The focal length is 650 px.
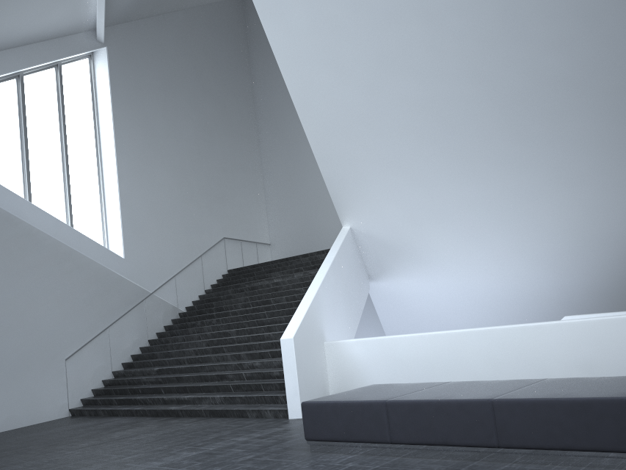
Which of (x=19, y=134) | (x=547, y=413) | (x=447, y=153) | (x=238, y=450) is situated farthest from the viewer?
(x=19, y=134)

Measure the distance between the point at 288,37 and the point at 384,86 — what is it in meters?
1.96

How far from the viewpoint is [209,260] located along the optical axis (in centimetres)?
2078

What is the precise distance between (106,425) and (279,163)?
47.7 ft

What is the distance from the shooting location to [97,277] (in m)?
15.9

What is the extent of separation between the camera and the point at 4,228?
13594mm

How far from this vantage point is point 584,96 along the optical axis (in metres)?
9.99

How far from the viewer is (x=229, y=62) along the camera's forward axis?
24270mm

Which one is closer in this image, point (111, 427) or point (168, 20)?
point (111, 427)

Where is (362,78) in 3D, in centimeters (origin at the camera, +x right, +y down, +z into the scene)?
(88, -282, 1188)

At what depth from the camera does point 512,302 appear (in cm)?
1525

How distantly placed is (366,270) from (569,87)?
835cm

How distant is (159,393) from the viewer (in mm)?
13533

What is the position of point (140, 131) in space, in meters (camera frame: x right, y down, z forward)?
(-4.93, -2.95, 18.54)

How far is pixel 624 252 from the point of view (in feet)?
40.1

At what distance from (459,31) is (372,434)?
6.39 metres

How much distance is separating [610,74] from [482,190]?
365 cm

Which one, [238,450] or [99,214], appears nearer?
[238,450]

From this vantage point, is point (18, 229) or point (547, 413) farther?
point (18, 229)

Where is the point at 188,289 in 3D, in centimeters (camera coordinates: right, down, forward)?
(-374, 165, 1945)

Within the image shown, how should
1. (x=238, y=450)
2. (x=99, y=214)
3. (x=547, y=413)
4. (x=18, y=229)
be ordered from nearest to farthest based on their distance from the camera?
1. (x=547, y=413)
2. (x=238, y=450)
3. (x=18, y=229)
4. (x=99, y=214)

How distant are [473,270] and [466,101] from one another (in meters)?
5.03

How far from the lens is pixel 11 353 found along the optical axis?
13.2 meters
